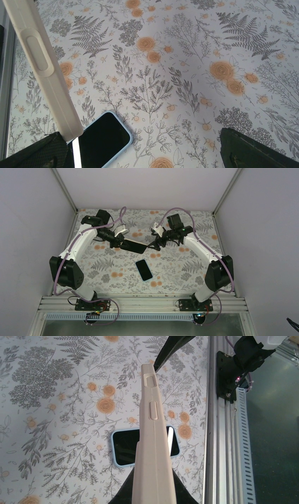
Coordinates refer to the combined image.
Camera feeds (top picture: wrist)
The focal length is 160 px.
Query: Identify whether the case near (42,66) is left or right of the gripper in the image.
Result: Left.
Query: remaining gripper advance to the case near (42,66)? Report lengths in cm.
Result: Around 0.9 cm.
